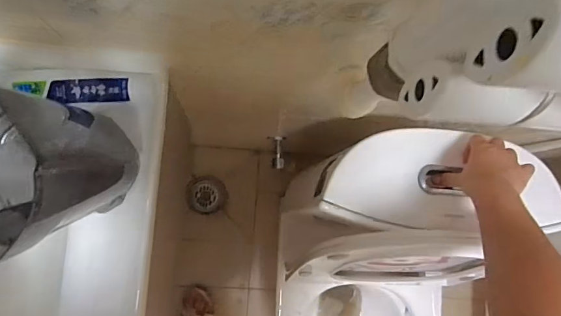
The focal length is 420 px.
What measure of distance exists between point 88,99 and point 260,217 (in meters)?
0.89

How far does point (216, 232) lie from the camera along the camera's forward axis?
4.262ft

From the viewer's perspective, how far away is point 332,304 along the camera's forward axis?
43.00 inches

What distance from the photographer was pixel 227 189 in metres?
1.30

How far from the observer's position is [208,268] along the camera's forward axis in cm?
129.8

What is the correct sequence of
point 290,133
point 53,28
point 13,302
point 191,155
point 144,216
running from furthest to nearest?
point 191,155 → point 290,133 → point 13,302 → point 144,216 → point 53,28

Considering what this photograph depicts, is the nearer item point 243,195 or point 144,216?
point 144,216

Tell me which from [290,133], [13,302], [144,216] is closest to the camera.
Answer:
[144,216]

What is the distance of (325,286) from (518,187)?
1.636 feet

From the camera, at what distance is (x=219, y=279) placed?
1303 mm

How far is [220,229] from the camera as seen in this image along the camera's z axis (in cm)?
129.8

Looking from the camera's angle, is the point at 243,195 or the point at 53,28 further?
the point at 243,195

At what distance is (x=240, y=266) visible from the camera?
1303 millimetres

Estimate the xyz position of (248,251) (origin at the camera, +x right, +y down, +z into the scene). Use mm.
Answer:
(-100, 288, 1297)

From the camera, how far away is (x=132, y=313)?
18.23 inches

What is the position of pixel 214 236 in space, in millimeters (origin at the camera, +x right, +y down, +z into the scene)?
(-205, 242, 1299)

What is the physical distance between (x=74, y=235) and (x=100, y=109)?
0.484ft

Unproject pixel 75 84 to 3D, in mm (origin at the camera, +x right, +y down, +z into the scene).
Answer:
(-226, -81, 457)

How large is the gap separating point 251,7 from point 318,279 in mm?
688

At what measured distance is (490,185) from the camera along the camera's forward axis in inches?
17.85

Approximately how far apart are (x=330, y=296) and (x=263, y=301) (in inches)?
11.04

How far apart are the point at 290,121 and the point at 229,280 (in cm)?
56.6
